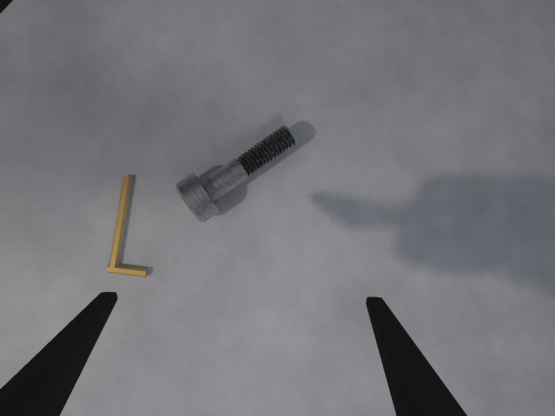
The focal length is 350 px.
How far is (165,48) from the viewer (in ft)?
0.79

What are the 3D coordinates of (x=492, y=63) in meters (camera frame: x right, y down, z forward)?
(0.164, -0.110, 0.267)

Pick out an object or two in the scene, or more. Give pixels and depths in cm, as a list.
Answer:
- hex key (119, 236): 23.1 cm
- bolt (231, 174): 22.2 cm

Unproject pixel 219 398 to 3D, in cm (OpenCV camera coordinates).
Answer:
(-3.9, 13.0, 24.0)

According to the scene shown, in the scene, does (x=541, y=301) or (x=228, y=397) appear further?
(x=541, y=301)

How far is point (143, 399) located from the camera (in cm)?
23.5

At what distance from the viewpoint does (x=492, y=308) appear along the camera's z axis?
0.862 ft

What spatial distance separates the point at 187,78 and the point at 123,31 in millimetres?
52

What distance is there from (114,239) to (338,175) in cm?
15.9

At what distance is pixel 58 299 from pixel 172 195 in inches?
3.93

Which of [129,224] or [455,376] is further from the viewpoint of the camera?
[455,376]

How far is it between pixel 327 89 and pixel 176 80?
10.6 cm

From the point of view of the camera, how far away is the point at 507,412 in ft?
0.86

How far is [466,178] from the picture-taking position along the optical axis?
26.3 centimetres

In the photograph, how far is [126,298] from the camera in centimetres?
23.5

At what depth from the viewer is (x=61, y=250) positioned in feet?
0.76

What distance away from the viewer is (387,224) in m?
0.26
